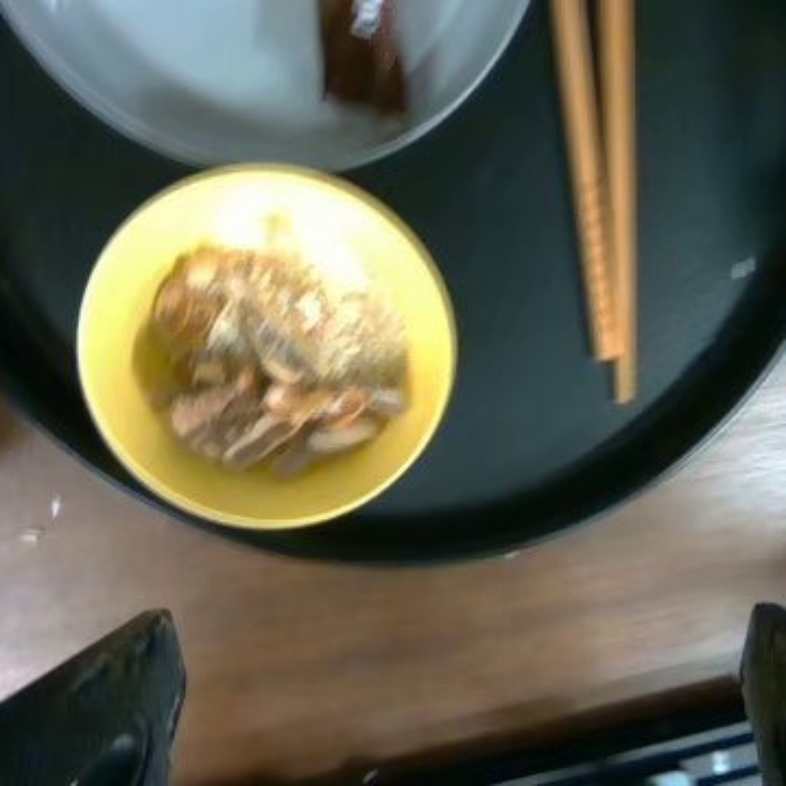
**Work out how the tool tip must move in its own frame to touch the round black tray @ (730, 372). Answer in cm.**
Right by 11.3cm, down by 5.3cm, forward by 20.7cm.

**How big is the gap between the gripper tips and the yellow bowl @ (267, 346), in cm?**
18.8cm.

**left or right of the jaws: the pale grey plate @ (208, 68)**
Left.

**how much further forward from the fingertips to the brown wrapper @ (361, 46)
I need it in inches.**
7.6in.

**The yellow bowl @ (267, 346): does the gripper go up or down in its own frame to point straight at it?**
Down.

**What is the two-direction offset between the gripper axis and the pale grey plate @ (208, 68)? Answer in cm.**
Left by 9.4cm, up by 6.6cm.

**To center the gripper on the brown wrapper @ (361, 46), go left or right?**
Left.

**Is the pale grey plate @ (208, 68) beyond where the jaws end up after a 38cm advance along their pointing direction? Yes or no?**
No.

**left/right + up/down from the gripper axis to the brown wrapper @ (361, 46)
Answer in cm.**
Left by 3.6cm, up by 7.3cm.

